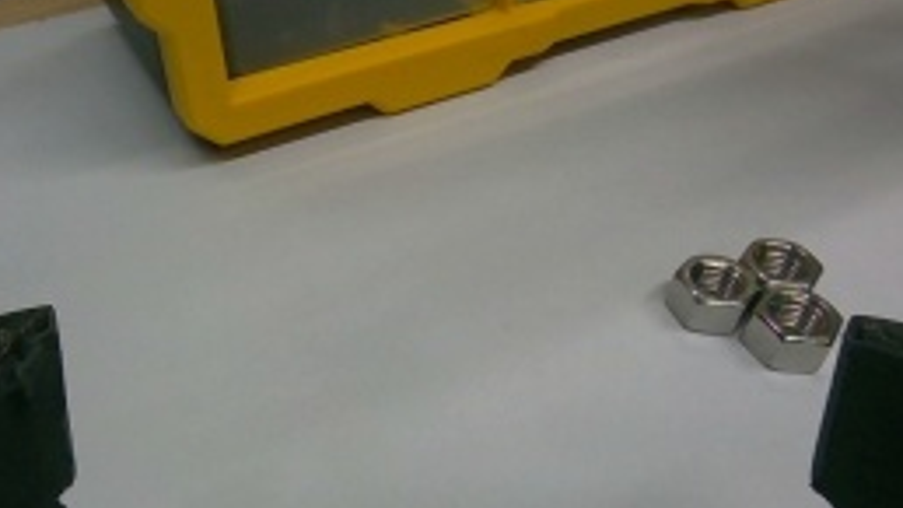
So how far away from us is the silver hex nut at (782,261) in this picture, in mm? Roughly 214 mm
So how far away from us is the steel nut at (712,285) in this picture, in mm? Roughly 215 mm
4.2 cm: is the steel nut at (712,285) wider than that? No
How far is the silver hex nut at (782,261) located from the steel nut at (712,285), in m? Roughly 0.02 m
